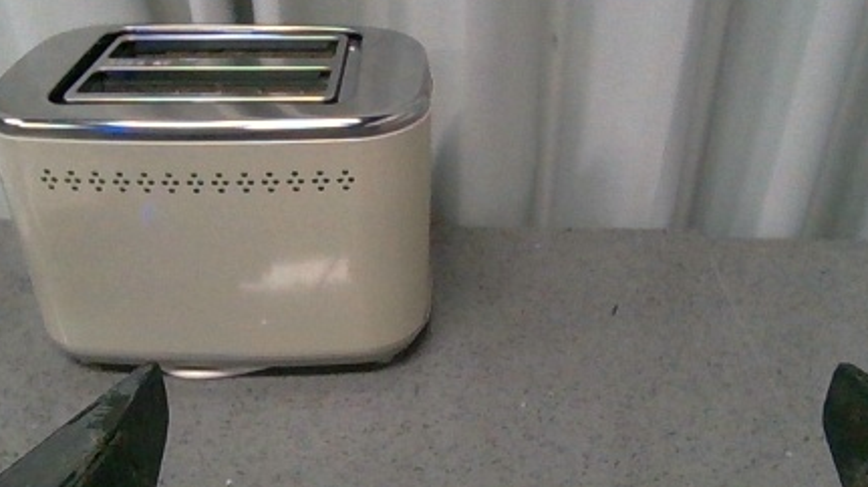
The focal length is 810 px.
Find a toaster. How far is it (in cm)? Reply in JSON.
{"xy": [222, 196], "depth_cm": 42.8}
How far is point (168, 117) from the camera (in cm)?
41.2
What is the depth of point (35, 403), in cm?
48.9
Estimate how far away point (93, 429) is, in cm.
8.3
